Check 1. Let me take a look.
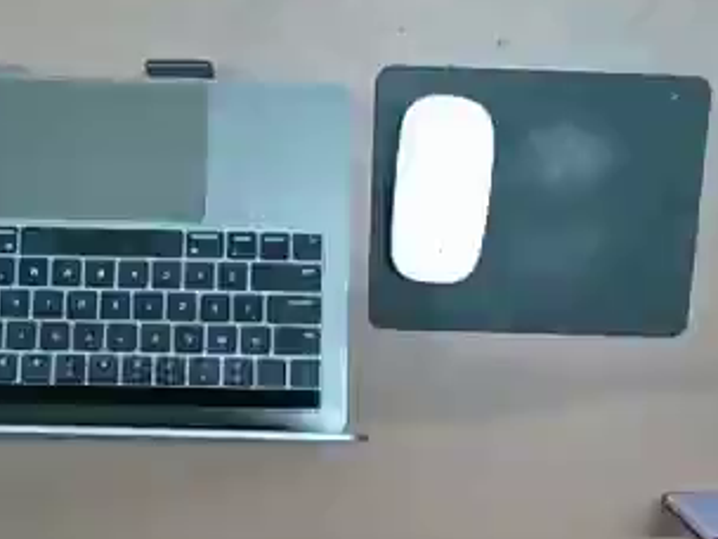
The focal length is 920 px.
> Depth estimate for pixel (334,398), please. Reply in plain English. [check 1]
Along the camera's viewing axis, pixel (334,398) is 512 millimeters out.
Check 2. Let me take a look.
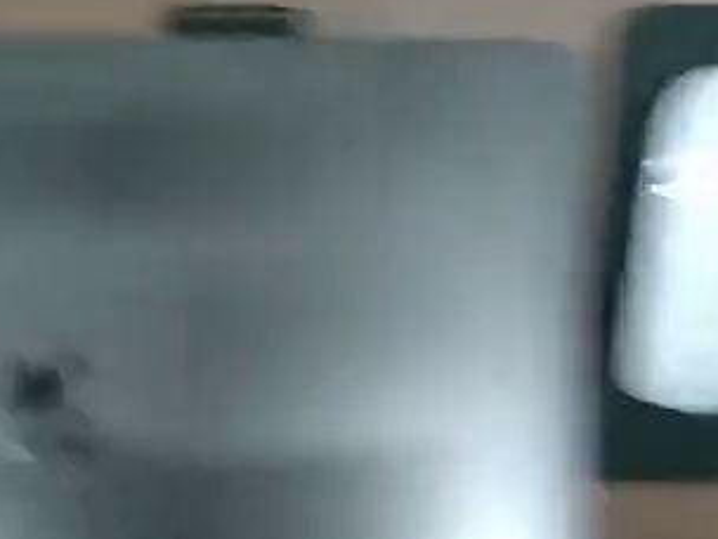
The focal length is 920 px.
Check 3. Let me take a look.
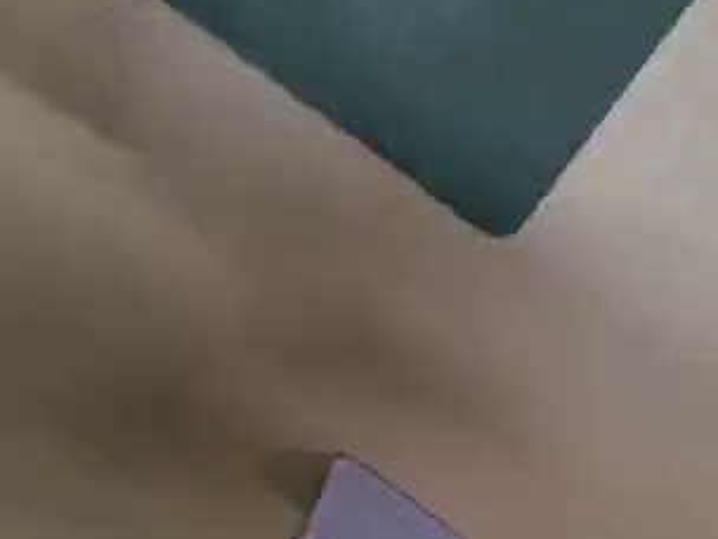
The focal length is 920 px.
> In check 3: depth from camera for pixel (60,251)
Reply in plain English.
The camera is separated from pixel (60,251) by 380 millimeters.
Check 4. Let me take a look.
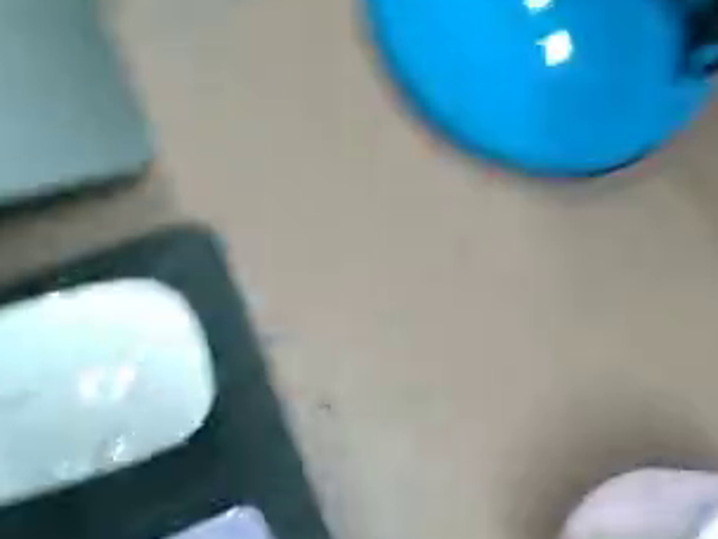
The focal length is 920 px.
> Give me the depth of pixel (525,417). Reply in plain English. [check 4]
The range from the camera to pixel (525,417) is 307 millimeters.
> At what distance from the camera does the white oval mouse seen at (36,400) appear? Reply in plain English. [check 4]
Along the camera's viewing axis, the white oval mouse seen at (36,400) is 260 millimeters out.
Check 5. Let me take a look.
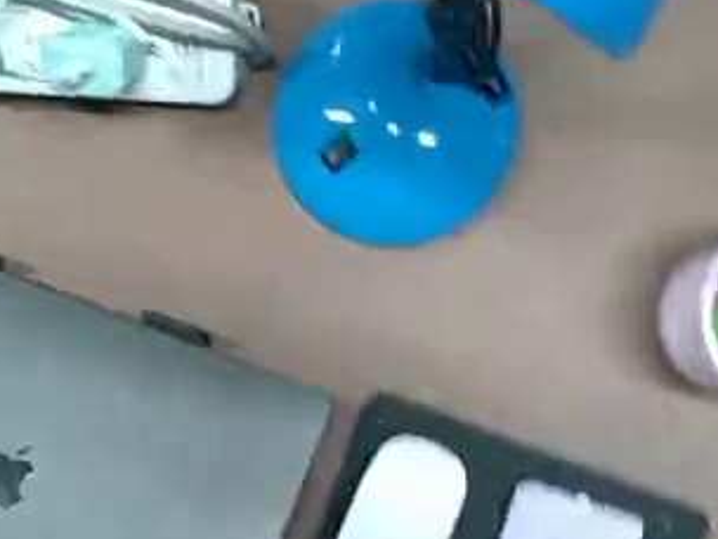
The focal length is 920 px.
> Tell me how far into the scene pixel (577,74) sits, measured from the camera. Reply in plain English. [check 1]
Pixel (577,74) sits 584 millimeters from the camera.
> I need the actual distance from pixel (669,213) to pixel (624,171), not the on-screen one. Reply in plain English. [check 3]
Straight-line distance, pixel (669,213) to pixel (624,171): 23 millimeters.
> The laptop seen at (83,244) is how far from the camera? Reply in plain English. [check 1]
The camera sees the laptop seen at (83,244) at a depth of 530 millimeters.
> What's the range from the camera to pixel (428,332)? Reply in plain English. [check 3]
Relative to the camera, pixel (428,332) sits at a depth of 364 millimeters.
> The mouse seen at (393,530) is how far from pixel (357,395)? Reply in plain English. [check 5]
A straight line from pixel (357,395) to the mouse seen at (393,530) would be 80 millimeters long.
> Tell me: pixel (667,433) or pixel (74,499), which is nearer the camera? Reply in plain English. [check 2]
Checking pixel (667,433) against pixel (74,499), the one with less depth is pixel (74,499).
